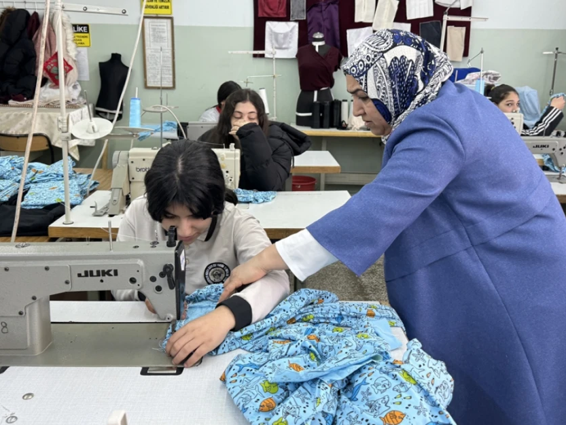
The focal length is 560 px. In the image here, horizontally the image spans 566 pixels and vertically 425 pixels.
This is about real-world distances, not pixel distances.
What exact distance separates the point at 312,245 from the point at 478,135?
1.27 ft

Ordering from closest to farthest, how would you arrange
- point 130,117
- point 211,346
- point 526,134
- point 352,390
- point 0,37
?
1. point 352,390
2. point 211,346
3. point 130,117
4. point 526,134
5. point 0,37

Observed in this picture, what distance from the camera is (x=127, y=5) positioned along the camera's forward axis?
17.9ft

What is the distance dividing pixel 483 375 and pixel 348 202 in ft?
1.63

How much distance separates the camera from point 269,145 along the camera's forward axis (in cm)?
289

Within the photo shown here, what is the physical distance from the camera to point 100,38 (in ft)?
18.0

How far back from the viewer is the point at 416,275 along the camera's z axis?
119cm

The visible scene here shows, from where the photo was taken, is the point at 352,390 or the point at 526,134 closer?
the point at 352,390

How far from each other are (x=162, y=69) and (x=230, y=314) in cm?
484

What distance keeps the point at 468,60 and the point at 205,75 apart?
2.61 metres

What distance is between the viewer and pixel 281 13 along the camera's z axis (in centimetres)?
544

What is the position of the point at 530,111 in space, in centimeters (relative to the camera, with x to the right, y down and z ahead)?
(236, -97, 545)

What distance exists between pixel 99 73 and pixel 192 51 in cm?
96

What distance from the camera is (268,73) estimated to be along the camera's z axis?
5612mm

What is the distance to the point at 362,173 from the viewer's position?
5824mm

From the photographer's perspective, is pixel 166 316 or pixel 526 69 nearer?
pixel 166 316

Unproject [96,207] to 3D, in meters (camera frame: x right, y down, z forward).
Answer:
(-0.84, -0.02, 2.49)

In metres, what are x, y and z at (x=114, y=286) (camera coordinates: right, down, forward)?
(-0.34, 0.15, 1.11)

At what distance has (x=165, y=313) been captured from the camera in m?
1.16

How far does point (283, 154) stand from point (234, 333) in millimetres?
1951

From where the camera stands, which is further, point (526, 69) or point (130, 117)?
point (526, 69)

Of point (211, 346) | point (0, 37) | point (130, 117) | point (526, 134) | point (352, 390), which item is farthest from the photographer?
point (0, 37)

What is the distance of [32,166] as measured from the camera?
9.74 ft
